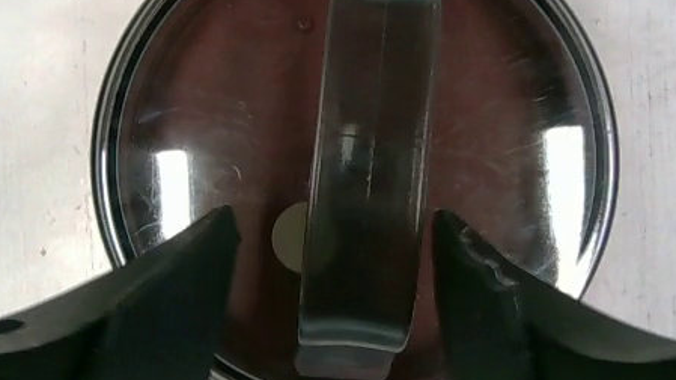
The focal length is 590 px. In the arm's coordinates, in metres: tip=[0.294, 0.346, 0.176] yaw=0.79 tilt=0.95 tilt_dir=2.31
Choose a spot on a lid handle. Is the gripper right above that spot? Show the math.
Lid handle: at (368, 177)
Spot straight below the gripper: (332, 222)
Error right in the picture ≈ 0.006 m
Error up in the picture ≈ 0.011 m
Picture right, in the arm's axes = (cos(yaw), sin(yaw)) = (cos(0.79), sin(0.79)) = (0.704, 0.710)
Picture up, in the arm's axes = (-sin(yaw), cos(yaw)) = (-0.710, 0.704)
Move = error right × picture right + error up × picture up = 0.006 × (0.704, 0.710) + 0.011 × (-0.710, 0.704) = (-0.004, 0.012) m
Goal = tip + move = (0.294, 0.346) + (-0.004, 0.012) = (0.290, 0.358) m
Distance to move = √((-0.004)² + 0.012²) = 0.013 m
Lined up (within 0.02 m)? 0.013 < 0.02, so yes
